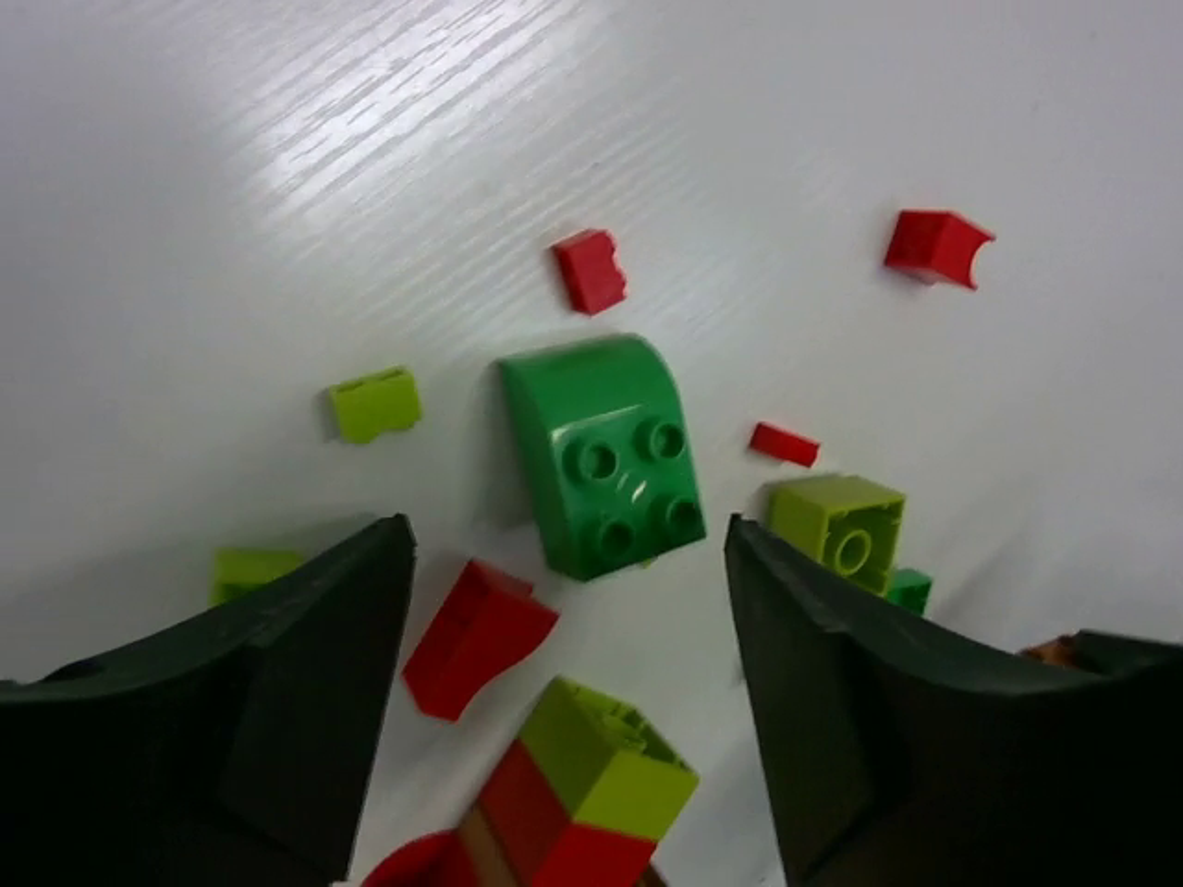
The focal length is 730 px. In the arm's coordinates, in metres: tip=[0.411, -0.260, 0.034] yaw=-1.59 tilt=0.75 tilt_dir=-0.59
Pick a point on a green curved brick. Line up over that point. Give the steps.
Green curved brick: pixel (601, 453)
Where the gripper would land: (565, 534)
Offset right in the image ≈ 0.007 m
Offset up in the image ≈ 0.017 m
Image right, in the arm's axes = (cos(yaw), sin(yaw)) = (cos(-1.59), sin(-1.59)) = (-0.019, -1.000)
Image up, in the arm's axes = (-sin(yaw), cos(yaw)) = (1.000, -0.019)
Move = offset right × image right + offset up × image up = 0.007 × (-0.019, -1.000) + 0.017 × (1.000, -0.019) = (0.017, -0.007) m
Goal = tip + move = (0.411, -0.260) + (0.017, -0.007) = (0.428, -0.267) m
Length of the move = √(0.017² + (-0.007)²) = 0.018 m
Lined up to begin with (within 0.02 m)? 0.018 < 0.02, so yes
